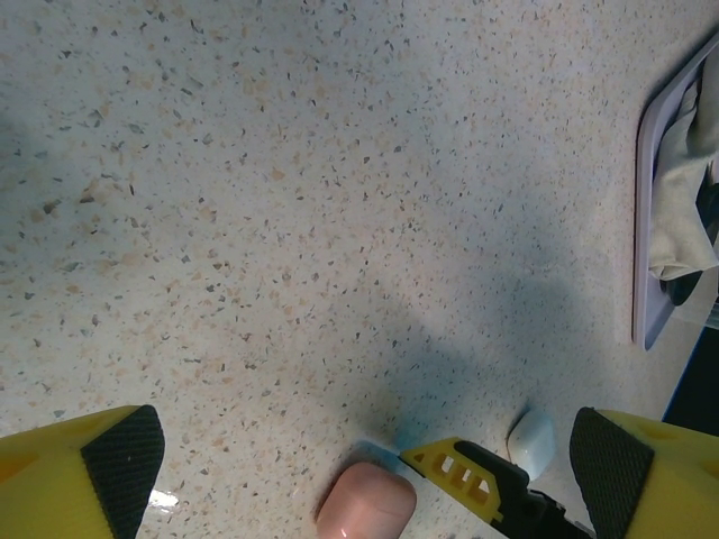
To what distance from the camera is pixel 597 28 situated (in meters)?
0.283

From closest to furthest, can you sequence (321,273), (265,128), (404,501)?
1. (265,128)
2. (321,273)
3. (404,501)

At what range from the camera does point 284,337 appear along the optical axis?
0.179 m

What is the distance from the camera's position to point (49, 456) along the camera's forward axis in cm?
6.7

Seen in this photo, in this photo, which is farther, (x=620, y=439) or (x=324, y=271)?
(x=324, y=271)

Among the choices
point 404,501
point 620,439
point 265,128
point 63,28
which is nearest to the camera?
point 620,439

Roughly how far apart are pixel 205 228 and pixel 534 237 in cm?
22.6

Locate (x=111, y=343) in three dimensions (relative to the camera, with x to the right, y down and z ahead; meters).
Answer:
(-0.077, 0.023, 0.135)

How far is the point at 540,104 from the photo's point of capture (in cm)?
26.1

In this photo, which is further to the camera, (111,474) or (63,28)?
(63,28)

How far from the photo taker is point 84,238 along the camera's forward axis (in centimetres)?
12.4

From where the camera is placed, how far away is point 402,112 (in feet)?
0.627

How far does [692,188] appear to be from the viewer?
40.2 cm

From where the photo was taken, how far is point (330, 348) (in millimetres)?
197

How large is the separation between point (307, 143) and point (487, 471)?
6.58 inches

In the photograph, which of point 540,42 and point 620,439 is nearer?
point 620,439

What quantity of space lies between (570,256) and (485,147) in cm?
15.3

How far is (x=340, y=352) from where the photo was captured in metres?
0.201

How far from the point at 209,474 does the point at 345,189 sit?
126 mm

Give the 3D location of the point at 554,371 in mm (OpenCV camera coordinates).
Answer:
(169, 89, 377)

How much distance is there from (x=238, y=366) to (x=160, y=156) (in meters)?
0.081

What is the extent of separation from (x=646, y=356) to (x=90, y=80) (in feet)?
2.178

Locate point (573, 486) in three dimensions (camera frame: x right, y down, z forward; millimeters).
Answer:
(245, 249, 495)
